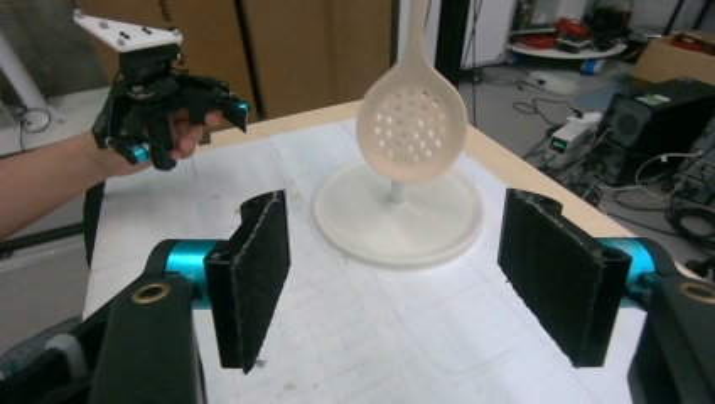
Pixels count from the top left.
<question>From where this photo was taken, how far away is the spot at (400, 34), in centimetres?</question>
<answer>It's about 209.6 centimetres away.</answer>
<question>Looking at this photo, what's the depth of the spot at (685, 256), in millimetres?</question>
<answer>Maybe 1217 millimetres.</answer>
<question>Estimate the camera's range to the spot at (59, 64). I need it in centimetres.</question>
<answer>About 206.1 centimetres from the camera.</answer>
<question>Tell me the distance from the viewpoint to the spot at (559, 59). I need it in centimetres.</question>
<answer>263.6 centimetres, roughly.</answer>
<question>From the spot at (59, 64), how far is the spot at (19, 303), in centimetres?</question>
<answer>I get 158.4 centimetres.</answer>
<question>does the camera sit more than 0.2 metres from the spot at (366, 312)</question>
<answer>yes</answer>
